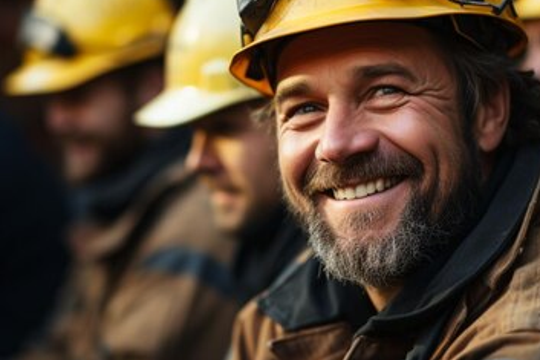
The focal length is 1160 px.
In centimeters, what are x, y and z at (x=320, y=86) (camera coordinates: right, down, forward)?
(10, -19, 239)

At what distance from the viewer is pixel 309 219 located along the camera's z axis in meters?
2.53

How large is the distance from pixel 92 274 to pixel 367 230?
220 centimetres

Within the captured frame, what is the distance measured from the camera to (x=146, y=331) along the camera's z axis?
3.71 metres

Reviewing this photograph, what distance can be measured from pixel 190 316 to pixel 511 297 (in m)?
1.72

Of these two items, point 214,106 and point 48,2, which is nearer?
point 214,106

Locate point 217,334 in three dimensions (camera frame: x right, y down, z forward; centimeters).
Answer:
(-16, 49, 371)

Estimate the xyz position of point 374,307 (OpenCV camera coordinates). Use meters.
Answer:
(0.23, 0.28, 2.55)

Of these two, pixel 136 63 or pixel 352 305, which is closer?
pixel 352 305

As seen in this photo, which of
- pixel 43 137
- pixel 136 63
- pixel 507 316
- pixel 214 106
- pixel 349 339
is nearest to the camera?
pixel 507 316

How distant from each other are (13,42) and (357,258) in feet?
21.7

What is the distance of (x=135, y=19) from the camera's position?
483cm

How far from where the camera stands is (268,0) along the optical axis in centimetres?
240

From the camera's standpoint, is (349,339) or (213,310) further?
(213,310)

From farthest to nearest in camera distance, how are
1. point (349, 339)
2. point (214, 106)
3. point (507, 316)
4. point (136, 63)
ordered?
point (136, 63) > point (214, 106) > point (349, 339) > point (507, 316)

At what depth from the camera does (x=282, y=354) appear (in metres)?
2.52

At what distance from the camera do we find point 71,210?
5.92 meters

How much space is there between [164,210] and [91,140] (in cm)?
74

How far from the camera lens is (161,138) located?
453 centimetres

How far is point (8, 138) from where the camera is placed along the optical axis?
5.35m

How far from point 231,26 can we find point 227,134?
33cm

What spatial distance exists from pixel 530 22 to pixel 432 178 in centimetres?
198

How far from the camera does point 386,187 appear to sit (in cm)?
238
